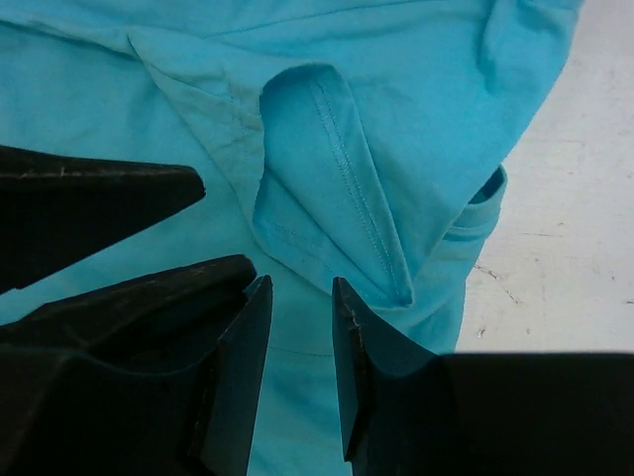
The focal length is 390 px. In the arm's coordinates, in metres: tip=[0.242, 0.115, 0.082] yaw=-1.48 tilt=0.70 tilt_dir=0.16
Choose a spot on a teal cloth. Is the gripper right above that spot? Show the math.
Teal cloth: pixel (347, 129)
Going straight down, the gripper lands at: (313, 251)
Error right in the image ≈ 0.018 m
Error up in the image ≈ 0.064 m
Image right, in the arm's axes = (cos(yaw), sin(yaw)) = (cos(-1.48), sin(-1.48)) = (0.091, -0.996)
Image up, in the arm's axes = (-sin(yaw), cos(yaw)) = (0.996, 0.091)
Move = error right * image right + error up * image up = 0.018 * (0.091, -0.996) + 0.064 * (0.996, 0.091) = (0.065, -0.012) m
Target = tip + move = (0.242, 0.115) + (0.065, -0.012) = (0.307, 0.103) m
Length of the move = sqrt(0.065^2 + (-0.012)^2) = 0.066 m
Lined up (within 0.02 m)? 0.066 >= 0.02, so no
